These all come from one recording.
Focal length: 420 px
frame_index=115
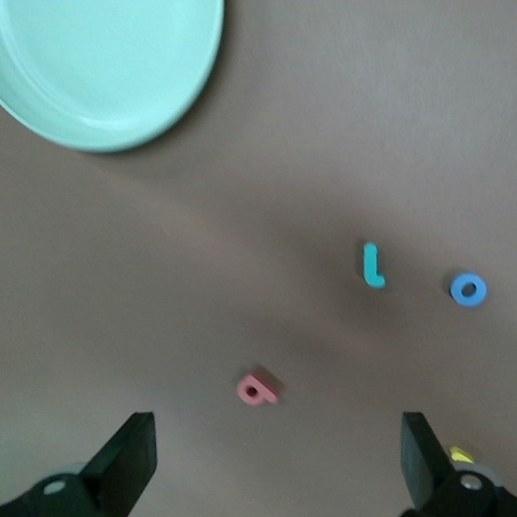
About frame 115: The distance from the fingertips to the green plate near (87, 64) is 29 centimeters.
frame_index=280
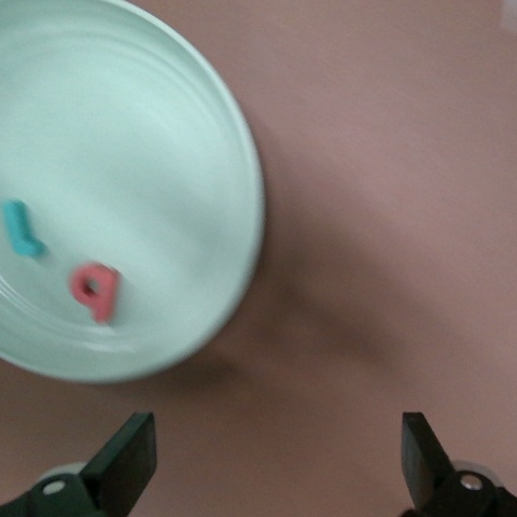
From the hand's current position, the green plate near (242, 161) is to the left.
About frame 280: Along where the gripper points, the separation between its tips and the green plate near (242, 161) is 6 centimeters.
